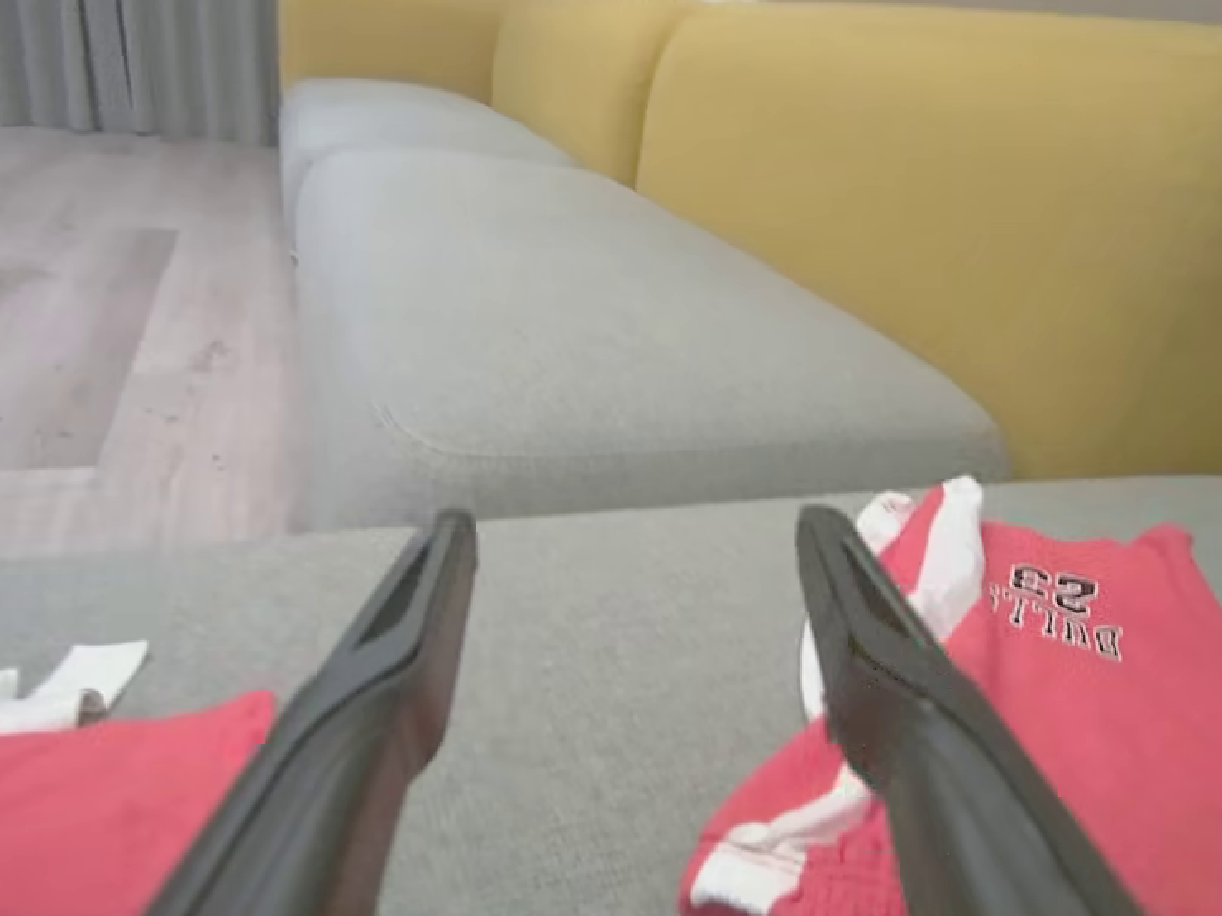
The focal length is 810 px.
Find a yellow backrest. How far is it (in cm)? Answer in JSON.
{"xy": [1006, 172], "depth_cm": 76.2}
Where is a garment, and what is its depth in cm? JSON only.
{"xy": [1102, 652], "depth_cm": 31.1}
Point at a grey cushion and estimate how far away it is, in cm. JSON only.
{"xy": [564, 359], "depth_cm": 61.1}
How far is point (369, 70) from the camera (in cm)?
236.1
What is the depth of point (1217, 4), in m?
0.857
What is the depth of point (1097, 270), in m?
0.680
